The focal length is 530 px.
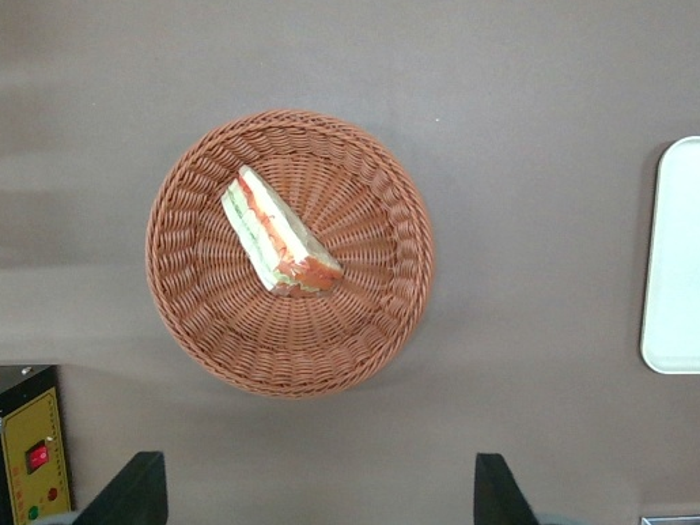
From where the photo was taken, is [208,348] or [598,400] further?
[598,400]

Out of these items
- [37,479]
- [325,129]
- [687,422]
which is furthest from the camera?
[687,422]

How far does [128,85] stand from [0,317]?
0.303 m

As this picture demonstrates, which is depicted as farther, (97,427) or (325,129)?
(97,427)

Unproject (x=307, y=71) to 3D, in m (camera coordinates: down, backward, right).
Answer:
(-0.201, -0.570, -0.044)

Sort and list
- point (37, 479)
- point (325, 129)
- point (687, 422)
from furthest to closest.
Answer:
point (687, 422) > point (37, 479) > point (325, 129)

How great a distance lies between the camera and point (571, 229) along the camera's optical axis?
1.913 ft

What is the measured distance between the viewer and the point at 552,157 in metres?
0.575

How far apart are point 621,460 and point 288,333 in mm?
428

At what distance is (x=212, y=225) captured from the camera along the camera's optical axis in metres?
0.579

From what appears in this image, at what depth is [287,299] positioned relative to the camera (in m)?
0.587

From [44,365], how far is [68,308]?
0.073 meters

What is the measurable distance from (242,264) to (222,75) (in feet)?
0.660

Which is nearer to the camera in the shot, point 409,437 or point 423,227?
point 423,227

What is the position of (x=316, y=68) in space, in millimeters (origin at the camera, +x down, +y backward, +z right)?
(-204, -570, -36)

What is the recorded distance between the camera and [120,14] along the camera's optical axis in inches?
22.37

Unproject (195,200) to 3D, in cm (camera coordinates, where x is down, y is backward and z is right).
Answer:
(-6.5, -56.3, -16.3)

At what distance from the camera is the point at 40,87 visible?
0.579 metres

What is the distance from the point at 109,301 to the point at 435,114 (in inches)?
16.51

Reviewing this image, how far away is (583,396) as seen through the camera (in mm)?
605

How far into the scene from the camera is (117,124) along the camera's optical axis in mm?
581

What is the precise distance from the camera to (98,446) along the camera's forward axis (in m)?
0.625

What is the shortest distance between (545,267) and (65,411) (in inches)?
22.97
